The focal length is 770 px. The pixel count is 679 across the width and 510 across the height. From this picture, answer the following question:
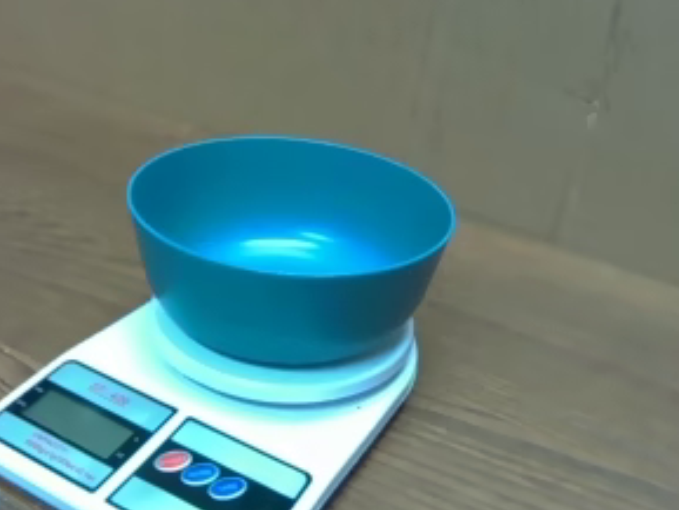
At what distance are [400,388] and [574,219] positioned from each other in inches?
11.75

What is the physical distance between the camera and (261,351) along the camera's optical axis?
0.35m

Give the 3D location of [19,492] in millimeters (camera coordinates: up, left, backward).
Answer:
(-102, 137, -333)

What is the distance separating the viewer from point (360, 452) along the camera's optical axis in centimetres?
35.9

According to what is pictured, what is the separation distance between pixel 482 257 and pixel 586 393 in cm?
17.0

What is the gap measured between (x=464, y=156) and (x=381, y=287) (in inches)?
13.41

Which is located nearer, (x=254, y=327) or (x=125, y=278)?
(x=254, y=327)

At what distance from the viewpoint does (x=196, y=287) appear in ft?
1.12

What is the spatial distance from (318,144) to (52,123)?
0.39 m

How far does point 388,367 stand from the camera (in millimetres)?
383

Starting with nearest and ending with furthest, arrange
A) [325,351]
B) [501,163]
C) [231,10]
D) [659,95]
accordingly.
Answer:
1. [325,351]
2. [659,95]
3. [501,163]
4. [231,10]

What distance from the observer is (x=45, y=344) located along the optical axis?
428 mm

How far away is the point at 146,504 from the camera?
0.32 metres

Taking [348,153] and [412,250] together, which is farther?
[348,153]

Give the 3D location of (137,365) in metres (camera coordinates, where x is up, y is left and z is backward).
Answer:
(-0.055, 0.100, -0.384)

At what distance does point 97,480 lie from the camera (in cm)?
32.4

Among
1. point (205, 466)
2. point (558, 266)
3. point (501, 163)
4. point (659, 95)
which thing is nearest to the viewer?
point (205, 466)

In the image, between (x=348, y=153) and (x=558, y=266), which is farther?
(x=558, y=266)

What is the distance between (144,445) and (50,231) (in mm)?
258

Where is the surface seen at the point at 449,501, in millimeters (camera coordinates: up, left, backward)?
(-115, -52, -358)

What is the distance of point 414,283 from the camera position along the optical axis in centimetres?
35.7

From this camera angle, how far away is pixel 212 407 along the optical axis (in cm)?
36.2

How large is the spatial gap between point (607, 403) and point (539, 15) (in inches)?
12.15
